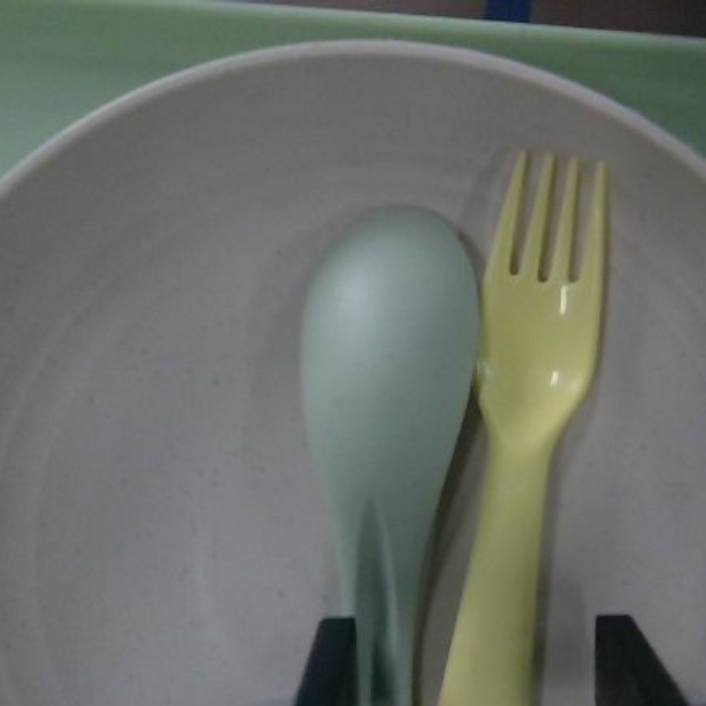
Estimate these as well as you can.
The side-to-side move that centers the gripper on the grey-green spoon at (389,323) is 1.8 cm left.
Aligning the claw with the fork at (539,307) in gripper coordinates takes 1.3 cm right and 7.5 cm up.
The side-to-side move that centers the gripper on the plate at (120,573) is 7.8 cm left.
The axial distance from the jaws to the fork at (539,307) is 0.5 cm.
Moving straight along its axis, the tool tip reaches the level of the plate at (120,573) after 0.6 cm.
